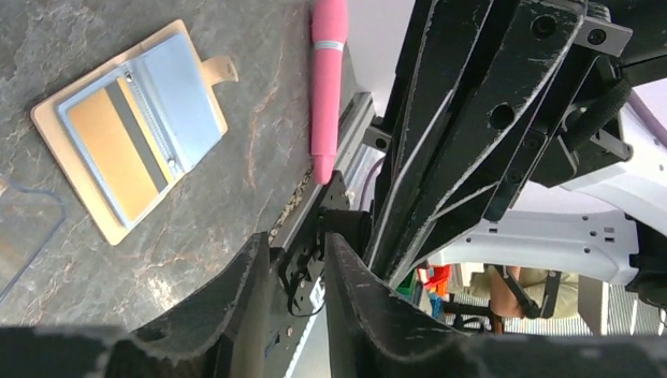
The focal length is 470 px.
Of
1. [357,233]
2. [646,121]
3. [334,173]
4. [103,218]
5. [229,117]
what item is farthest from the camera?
[334,173]

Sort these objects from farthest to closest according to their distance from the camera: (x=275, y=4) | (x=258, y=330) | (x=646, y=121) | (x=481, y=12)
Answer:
(x=275, y=4)
(x=646, y=121)
(x=481, y=12)
(x=258, y=330)

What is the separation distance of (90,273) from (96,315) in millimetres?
29

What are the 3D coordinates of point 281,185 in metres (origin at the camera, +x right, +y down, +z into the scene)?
(-0.059, -0.004, 0.524)

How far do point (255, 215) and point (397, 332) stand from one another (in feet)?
1.35

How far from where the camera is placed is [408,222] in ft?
0.56

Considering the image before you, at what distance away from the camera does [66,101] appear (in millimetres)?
267

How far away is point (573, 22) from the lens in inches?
6.38

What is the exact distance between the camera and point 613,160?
305 mm

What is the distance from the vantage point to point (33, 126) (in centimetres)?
25.6

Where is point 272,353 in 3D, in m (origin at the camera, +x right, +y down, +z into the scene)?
(-0.066, 0.175, 0.493)

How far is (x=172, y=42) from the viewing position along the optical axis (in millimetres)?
349

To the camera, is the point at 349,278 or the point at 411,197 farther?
the point at 411,197

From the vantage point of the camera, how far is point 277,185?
0.51m

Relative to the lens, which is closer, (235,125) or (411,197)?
(411,197)

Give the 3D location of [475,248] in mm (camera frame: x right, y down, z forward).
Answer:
(146, 62, 496)

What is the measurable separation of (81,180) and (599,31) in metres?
0.28

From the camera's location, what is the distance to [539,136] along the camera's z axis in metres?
0.20

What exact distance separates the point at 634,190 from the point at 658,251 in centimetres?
13.2

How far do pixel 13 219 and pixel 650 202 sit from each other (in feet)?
1.40

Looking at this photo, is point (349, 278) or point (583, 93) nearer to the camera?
point (349, 278)

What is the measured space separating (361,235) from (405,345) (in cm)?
49.5

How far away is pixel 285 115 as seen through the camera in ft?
1.74
